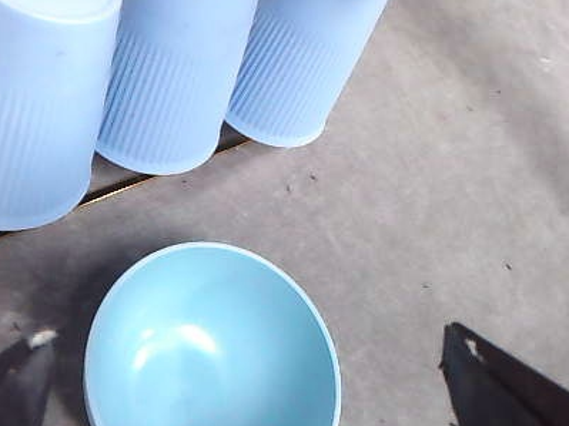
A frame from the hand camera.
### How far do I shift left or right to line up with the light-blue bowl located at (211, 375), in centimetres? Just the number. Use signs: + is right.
-2.0

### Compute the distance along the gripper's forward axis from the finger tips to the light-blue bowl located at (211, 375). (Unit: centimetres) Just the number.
17.2

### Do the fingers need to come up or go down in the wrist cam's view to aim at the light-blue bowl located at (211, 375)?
down

